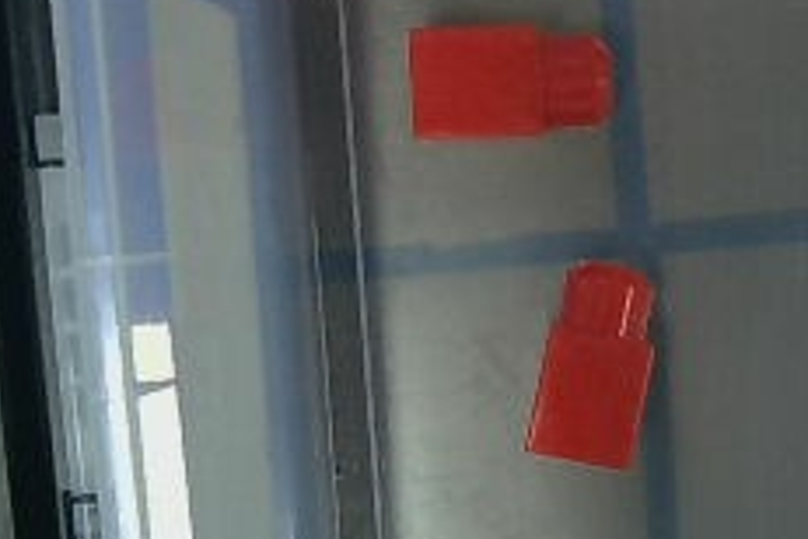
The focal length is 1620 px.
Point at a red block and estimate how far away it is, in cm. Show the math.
Location: (599, 358)
Edges: (579, 459), (620, 267)
Apparent span = √((620 − 579)² + (459 − 267)²) = 196 px
Physical span ≈ 5.8 cm
Distance from the camera = focal length × physical span ÷ apparent span = 1620 × 5.8 ÷ 196 = 47.9 cm
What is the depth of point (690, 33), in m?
0.49
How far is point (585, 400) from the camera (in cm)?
47.0
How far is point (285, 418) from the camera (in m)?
0.46
